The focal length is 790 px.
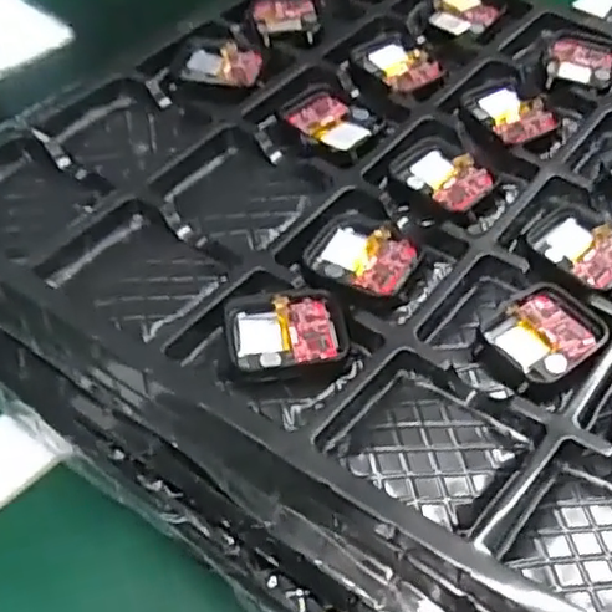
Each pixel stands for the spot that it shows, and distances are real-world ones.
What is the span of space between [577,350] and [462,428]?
0.056 metres

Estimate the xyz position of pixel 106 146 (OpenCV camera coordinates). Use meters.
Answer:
(-0.091, -0.073, 0.391)

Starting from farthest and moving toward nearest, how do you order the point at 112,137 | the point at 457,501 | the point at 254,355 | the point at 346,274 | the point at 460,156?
the point at 112,137 > the point at 460,156 > the point at 346,274 > the point at 254,355 > the point at 457,501

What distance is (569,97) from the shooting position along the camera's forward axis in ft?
1.258

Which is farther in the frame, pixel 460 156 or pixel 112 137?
pixel 112 137

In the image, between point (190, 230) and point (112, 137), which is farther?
point (112, 137)

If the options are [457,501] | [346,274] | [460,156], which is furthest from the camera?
[460,156]

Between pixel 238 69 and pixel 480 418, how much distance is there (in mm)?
221

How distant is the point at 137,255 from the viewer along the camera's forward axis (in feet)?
1.089

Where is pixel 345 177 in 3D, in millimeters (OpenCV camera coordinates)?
(17, -54, 346)

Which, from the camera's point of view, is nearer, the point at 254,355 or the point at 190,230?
the point at 254,355

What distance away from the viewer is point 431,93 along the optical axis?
386mm

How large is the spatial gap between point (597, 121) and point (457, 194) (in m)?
0.089

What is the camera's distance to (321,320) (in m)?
0.295

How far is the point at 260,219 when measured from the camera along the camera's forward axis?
344 millimetres

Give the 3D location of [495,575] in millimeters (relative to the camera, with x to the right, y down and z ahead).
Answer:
(55, 78, 220)

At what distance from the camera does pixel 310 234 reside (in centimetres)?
32.6

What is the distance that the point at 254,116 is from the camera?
0.378 m

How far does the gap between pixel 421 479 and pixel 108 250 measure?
16.2 centimetres

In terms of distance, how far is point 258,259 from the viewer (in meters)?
0.314

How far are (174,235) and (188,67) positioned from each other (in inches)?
4.27

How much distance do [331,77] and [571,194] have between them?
130 millimetres

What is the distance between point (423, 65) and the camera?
404 millimetres
